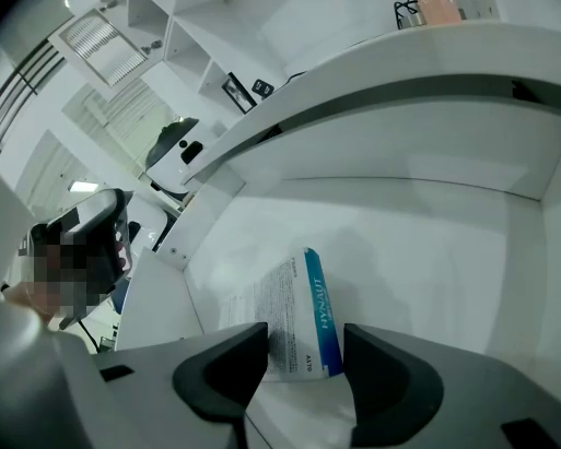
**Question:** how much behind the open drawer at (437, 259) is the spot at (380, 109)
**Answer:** by 24 millimetres

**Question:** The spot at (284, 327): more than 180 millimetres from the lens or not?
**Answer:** No

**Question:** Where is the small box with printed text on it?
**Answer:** Inside the open drawer, between the gripper's fingers

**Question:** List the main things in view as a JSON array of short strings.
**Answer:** ["open drawer", "small box", "gripper jaws", "glasses", "shelves", "picture frame", "person's hand holding a device"]

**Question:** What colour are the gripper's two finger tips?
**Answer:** The finger tips are black.

